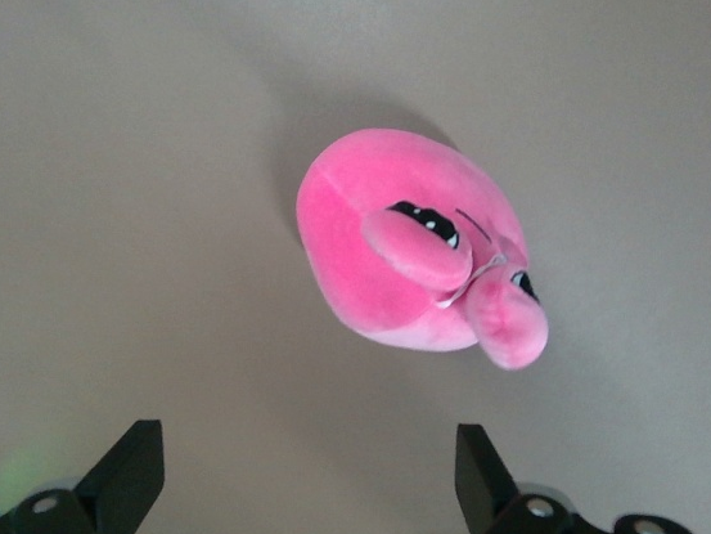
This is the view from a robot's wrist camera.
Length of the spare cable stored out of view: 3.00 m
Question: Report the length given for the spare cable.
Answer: 3.00 m

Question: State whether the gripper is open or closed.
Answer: Open

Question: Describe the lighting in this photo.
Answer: The lighting is soft and somewhat dim, with a faint green glow at the lower left.

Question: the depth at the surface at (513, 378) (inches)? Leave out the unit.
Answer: 17.6

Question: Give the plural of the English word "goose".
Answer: Geese

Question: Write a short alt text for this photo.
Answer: Pink plush toy on a plain surface

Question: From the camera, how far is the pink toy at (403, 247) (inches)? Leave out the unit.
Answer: 9.7

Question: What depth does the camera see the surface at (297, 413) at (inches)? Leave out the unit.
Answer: 18.7

